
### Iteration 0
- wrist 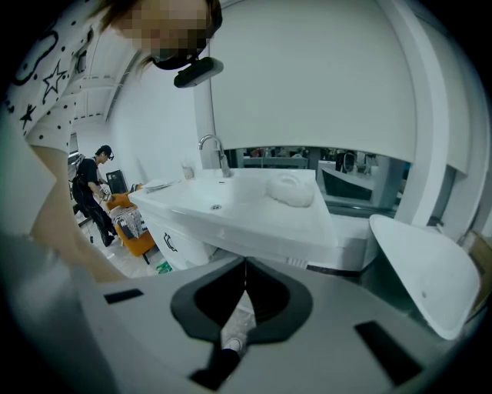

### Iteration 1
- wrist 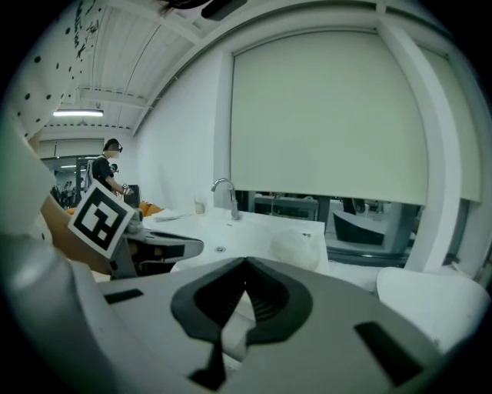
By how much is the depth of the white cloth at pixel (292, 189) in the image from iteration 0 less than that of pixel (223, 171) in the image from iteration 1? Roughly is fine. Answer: 64 centimetres.
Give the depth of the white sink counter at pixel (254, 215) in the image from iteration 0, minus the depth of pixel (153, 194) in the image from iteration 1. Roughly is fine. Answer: -146 centimetres.
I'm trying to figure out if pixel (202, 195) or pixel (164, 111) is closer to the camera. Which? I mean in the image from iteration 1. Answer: Pixel (202, 195).
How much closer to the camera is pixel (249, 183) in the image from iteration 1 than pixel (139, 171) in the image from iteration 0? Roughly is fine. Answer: 56 centimetres.
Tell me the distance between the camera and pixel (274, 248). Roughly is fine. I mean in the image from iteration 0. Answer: About 22 centimetres.
